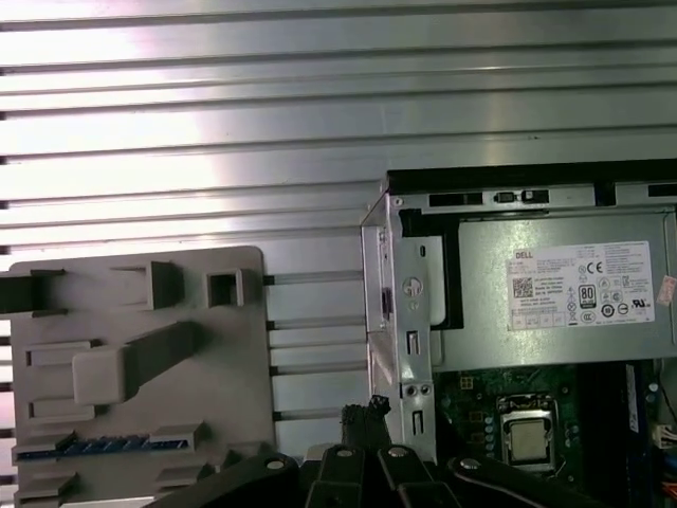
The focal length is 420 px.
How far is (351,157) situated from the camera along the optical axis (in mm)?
373

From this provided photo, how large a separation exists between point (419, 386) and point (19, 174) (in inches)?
15.22

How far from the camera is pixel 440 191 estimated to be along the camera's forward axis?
0.206 metres

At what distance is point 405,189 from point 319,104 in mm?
205

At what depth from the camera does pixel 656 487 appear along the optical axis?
337 millimetres

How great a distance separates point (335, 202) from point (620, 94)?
0.281 meters

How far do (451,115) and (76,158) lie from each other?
13.25 inches

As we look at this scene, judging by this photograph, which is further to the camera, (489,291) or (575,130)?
(575,130)

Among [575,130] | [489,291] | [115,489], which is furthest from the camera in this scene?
[575,130]

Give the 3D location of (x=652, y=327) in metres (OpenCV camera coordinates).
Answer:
(0.165, 0.035, 0.217)

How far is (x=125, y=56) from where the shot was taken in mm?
372

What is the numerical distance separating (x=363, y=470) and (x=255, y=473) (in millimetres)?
27

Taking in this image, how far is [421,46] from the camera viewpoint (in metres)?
0.378

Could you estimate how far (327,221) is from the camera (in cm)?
37.1

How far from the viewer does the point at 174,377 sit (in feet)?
1.174

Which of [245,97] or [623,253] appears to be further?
[245,97]

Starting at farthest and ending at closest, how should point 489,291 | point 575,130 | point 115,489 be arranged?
1. point 575,130
2. point 115,489
3. point 489,291

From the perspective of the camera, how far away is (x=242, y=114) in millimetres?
372

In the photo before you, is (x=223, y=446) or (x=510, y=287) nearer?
(x=510, y=287)

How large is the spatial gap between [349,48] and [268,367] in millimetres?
293

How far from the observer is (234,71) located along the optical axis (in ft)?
1.225

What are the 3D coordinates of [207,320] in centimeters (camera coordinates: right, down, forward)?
(-11.1, 5.2, 36.0)

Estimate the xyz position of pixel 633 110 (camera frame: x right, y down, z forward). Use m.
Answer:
(0.272, -0.137, 0.381)
